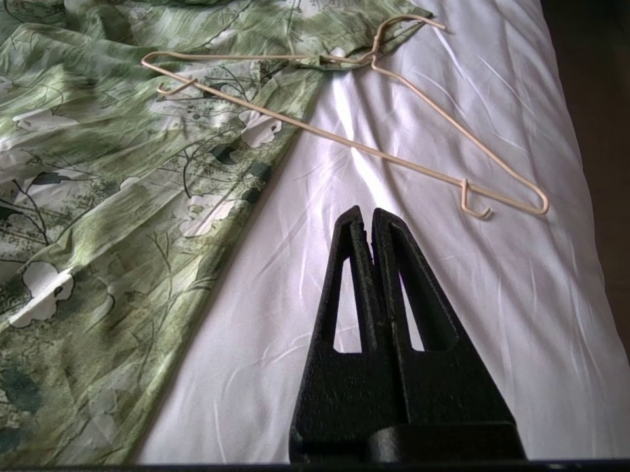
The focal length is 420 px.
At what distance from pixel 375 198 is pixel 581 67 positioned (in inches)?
58.86

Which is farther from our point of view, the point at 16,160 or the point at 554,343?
the point at 16,160

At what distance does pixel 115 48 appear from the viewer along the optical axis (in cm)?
44.5

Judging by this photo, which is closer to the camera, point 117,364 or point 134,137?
point 117,364

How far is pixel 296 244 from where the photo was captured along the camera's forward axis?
0.325 metres

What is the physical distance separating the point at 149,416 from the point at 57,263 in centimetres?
12.3

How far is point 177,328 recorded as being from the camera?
283 mm

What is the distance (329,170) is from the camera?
0.363m

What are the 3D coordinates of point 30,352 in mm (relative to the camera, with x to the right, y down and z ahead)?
(-172, 71, 265)

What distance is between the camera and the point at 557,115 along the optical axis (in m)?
0.418

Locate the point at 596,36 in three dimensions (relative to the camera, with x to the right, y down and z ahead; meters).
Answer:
(1.031, -0.732, 1.487)

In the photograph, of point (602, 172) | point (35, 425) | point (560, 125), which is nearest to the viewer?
point (35, 425)

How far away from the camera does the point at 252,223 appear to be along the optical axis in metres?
0.335

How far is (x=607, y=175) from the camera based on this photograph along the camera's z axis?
3.766 ft

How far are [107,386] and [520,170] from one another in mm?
359

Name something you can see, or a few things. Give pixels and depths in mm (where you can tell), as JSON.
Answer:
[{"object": "hanger", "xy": [376, 118]}, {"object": "shirt", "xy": [80, 183], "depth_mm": 338}]

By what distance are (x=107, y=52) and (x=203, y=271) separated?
292 millimetres

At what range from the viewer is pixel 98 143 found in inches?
14.34
